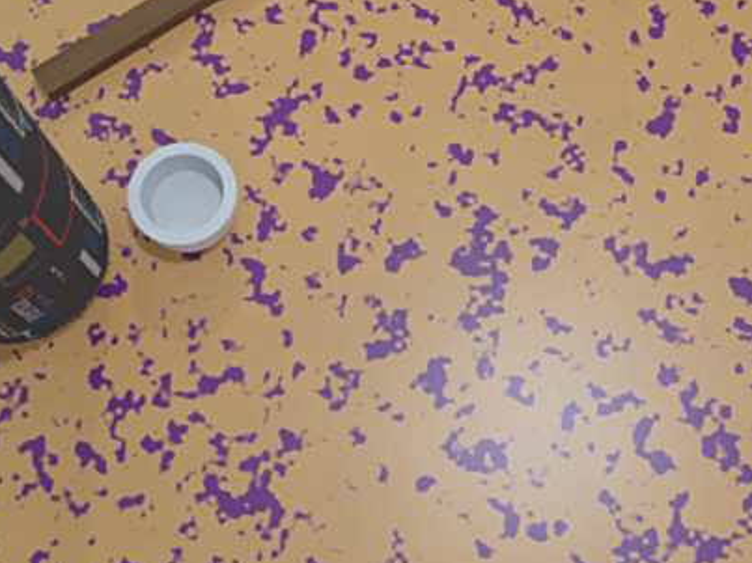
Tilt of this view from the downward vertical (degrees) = 15°
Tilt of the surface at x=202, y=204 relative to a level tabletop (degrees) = 0°
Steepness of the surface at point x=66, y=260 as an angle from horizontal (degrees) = 90°
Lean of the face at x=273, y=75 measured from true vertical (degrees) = 90°
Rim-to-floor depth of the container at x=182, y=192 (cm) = 1 cm
